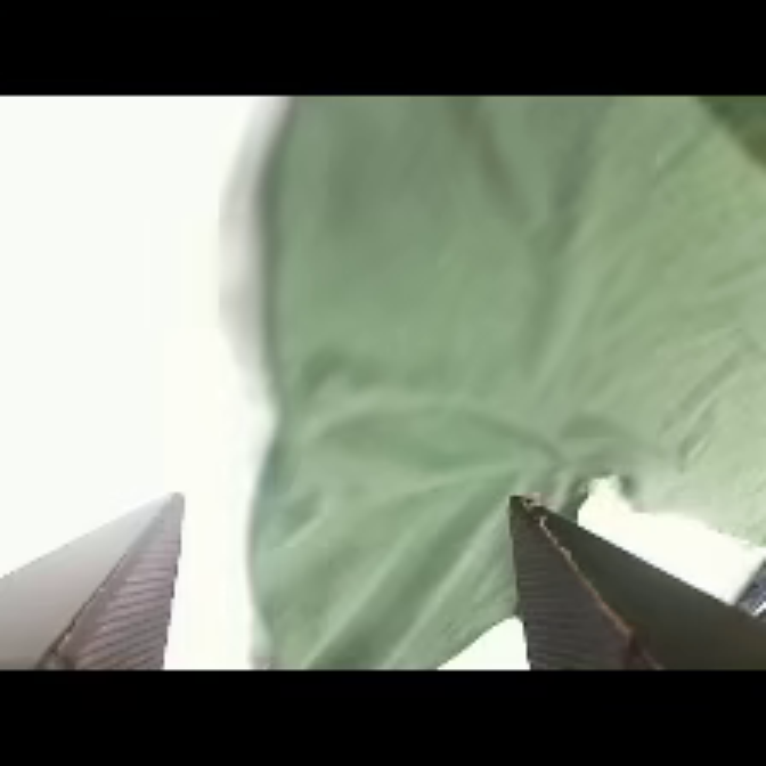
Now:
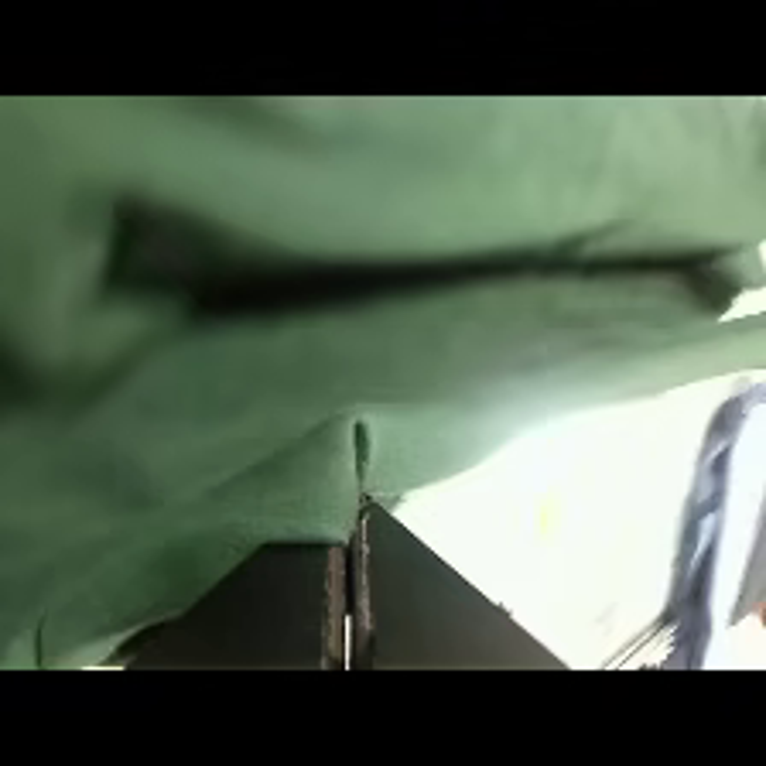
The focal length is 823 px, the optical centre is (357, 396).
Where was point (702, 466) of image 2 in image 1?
out of view
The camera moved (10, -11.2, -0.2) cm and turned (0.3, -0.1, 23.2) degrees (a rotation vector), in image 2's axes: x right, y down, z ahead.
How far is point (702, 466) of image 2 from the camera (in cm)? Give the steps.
Same point in image 1: out of view, so can't triangulate
Estimated depth ≈ 72.5 cm
